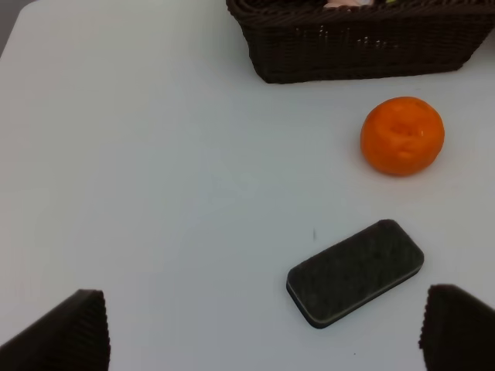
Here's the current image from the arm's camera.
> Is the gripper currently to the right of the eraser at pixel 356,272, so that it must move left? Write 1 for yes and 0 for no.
0
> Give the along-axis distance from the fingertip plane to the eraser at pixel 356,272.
8.7 in along the approach axis.
